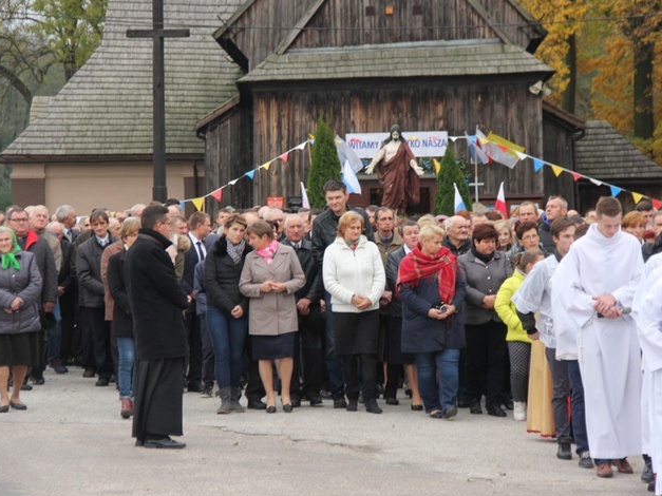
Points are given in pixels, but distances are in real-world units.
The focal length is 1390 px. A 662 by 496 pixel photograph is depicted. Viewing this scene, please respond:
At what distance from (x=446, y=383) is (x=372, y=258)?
152 cm

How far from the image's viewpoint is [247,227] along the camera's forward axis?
14.5 m

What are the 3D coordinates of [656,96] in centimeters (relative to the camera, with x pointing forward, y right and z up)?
(4212, 990, 461)

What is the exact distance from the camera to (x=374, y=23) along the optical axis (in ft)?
106

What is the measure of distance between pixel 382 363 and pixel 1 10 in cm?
3761

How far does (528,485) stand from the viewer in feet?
32.5

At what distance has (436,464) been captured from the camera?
1080 cm

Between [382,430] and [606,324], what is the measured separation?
2.96m

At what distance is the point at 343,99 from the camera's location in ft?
104

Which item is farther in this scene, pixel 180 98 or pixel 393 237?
pixel 180 98

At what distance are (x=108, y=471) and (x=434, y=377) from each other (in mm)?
4348

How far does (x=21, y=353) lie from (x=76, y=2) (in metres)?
37.8

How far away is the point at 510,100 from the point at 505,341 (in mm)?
17772

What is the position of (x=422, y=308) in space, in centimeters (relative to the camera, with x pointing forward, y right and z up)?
(1378, 91, -60)

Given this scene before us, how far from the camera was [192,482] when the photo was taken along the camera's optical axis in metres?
9.99

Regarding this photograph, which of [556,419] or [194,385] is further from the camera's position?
[194,385]

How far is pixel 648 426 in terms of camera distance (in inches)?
397

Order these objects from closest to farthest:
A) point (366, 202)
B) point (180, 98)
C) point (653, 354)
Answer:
point (653, 354) → point (366, 202) → point (180, 98)

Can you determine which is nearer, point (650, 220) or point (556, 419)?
point (556, 419)

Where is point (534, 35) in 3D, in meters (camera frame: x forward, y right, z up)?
(32.00, 4.71, 4.91)

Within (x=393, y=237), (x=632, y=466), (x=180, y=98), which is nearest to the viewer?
(x=632, y=466)

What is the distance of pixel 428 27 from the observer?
105 ft

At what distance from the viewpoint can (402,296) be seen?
45.9 ft
